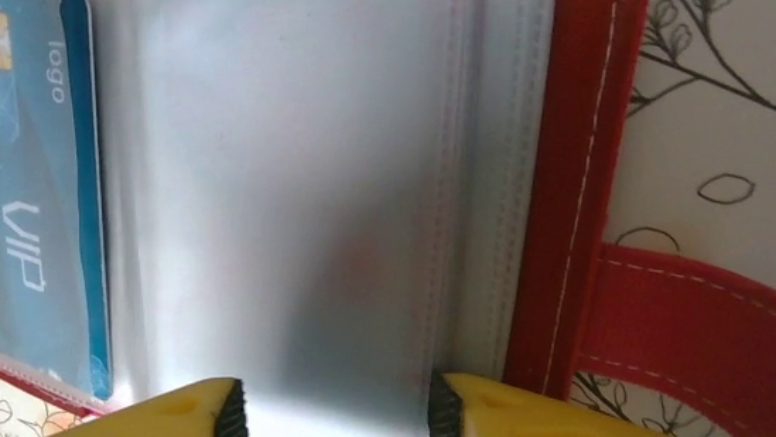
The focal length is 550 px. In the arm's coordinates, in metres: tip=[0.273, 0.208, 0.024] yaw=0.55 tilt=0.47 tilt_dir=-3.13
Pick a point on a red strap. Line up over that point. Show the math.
Red strap: pixel (682, 320)
Where the gripper would land: (346, 390)
Offset right in the image ≈ 0.049 m
Offset up in the image ≈ 0.019 m
Image right, in the arm's axes = (cos(yaw), sin(yaw)) = (cos(0.55), sin(0.55)) = (0.853, 0.523)
Image up, in the arm's axes = (-sin(yaw), cos(yaw)) = (-0.523, 0.853)
Move = offset right × image right + offset up × image up = 0.049 × (0.853, 0.523) + 0.019 × (-0.523, 0.853) = (0.032, 0.042) m
Goal = tip + move = (0.273, 0.208) + (0.032, 0.042) = (0.305, 0.250) m
Length of the move = √(0.032² + 0.042²) = 0.053 m
Lined up to begin with (within 0.02 m)? 0.053 ≥ 0.02, so no
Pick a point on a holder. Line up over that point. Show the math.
Holder: pixel (583, 135)
Where the gripper would land: (346, 390)
Offset right in the image ≈ 0.034 m
Offset up in the image ≈ 0.046 m
Image right, in the arm's axes = (cos(yaw), sin(yaw)) = (cos(0.55), sin(0.55)) = (0.853, 0.523)
Image up, in the arm's axes = (-sin(yaw), cos(yaw)) = (-0.523, 0.853)
Move = offset right × image right + offset up × image up = 0.034 × (0.853, 0.523) + 0.046 × (-0.523, 0.853) = (0.005, 0.057) m
Goal = tip + move = (0.273, 0.208) + (0.005, 0.057) = (0.278, 0.265) m
Length of the move = √(0.005² + 0.057²) = 0.057 m
Lined up to begin with (within 0.02 m)? 0.057 ≥ 0.02, so no
